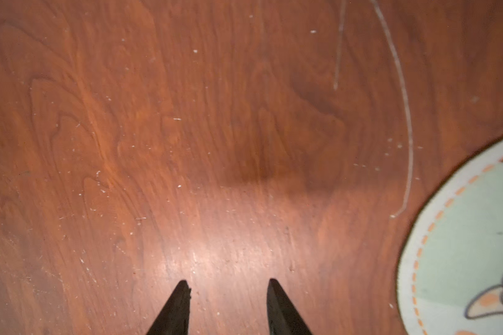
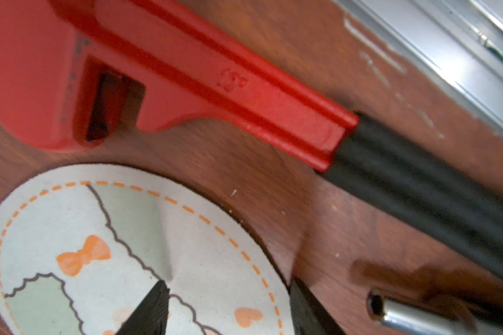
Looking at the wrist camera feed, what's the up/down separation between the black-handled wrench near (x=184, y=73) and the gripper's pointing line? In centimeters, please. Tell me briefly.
8.5 centimetres up.

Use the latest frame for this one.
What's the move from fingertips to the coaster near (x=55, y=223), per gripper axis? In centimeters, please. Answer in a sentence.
Go 8.6 centimetres to the left, 2.3 centimetres up and 1.7 centimetres forward.

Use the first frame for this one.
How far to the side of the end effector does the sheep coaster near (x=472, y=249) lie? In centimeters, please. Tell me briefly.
Best guess: 14.2 centimetres to the right.

